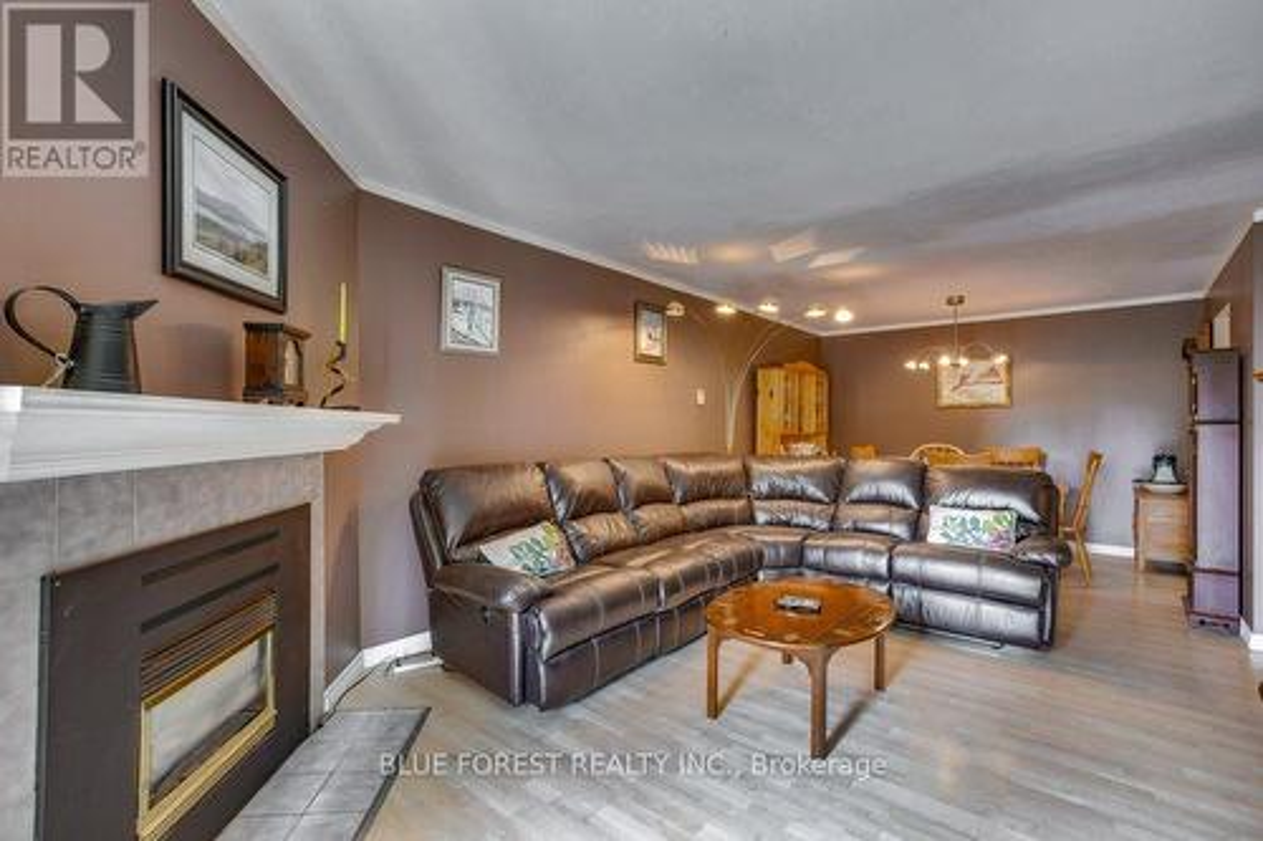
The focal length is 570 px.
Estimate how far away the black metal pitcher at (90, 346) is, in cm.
116.4
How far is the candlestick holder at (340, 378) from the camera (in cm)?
218.4
